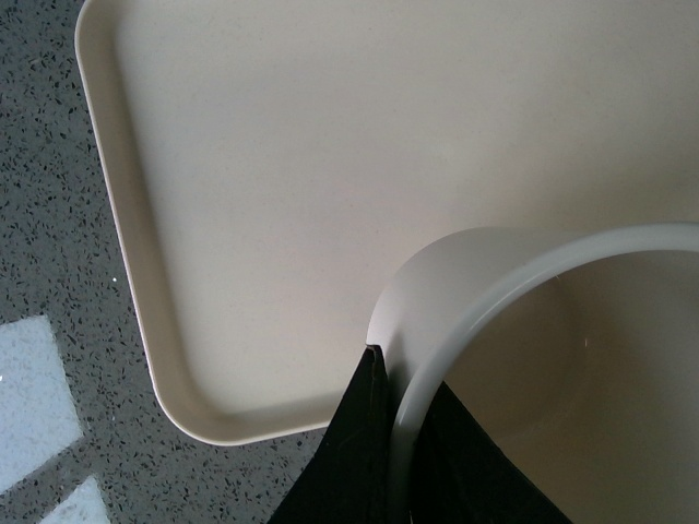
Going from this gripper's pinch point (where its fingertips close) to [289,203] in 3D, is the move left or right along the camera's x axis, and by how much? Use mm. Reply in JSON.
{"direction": "left", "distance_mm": 36}

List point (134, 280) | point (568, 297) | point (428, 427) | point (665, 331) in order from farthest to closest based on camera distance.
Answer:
point (134, 280) > point (568, 297) > point (665, 331) > point (428, 427)

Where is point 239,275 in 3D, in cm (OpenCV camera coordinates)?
(-5.1, 0.3, 20.4)

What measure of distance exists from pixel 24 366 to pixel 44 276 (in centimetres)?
4.4

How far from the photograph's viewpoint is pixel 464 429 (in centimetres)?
7.1

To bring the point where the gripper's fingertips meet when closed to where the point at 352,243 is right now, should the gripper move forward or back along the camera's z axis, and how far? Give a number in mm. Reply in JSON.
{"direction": "forward", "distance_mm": 102}

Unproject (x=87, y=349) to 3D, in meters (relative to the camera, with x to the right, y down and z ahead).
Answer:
(-0.124, 0.039, 0.205)

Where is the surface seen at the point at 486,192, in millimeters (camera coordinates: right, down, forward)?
(64, -35, 203)

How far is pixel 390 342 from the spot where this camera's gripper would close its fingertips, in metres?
0.005

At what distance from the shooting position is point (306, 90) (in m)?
0.202

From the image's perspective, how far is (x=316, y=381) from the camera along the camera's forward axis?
0.205 m

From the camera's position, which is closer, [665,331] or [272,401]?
[665,331]

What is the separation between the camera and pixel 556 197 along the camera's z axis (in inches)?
8.00

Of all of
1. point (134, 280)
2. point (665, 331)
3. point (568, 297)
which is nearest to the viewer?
point (665, 331)

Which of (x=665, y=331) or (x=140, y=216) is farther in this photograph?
(x=140, y=216)

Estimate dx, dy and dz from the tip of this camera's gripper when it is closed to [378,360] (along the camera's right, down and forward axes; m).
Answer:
(-0.003, -0.002, -0.012)

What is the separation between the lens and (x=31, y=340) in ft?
0.672

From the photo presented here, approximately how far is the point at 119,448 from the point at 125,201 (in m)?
0.117

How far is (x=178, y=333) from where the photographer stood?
0.204 metres

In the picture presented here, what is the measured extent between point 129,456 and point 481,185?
0.210 m

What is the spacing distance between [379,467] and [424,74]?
185 mm

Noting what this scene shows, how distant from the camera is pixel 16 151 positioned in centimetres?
20.4

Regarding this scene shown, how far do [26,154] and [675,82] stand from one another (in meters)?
0.307

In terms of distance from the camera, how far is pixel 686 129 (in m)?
0.203

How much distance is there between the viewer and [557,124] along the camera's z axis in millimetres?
202

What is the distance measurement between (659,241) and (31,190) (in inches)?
9.59

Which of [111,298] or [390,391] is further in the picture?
[111,298]
